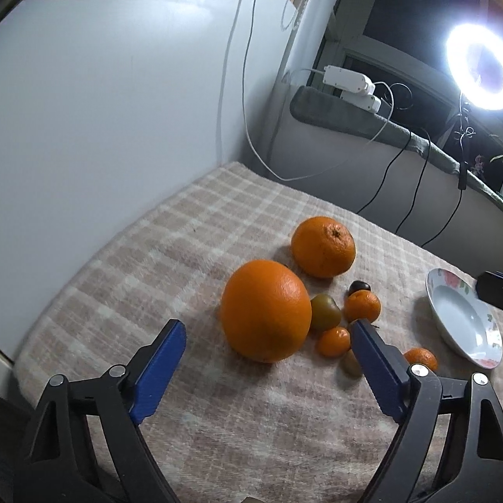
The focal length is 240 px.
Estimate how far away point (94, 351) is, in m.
0.129
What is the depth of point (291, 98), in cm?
45.9
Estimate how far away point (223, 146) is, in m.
0.391
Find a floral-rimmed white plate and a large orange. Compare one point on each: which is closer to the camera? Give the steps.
Floral-rimmed white plate: pixel (465, 322), depth ≈ 26.2 cm
Large orange: pixel (265, 308), depth ≈ 14.2 cm
Compare the depths: 14.2 < 26.2
Closer: large orange
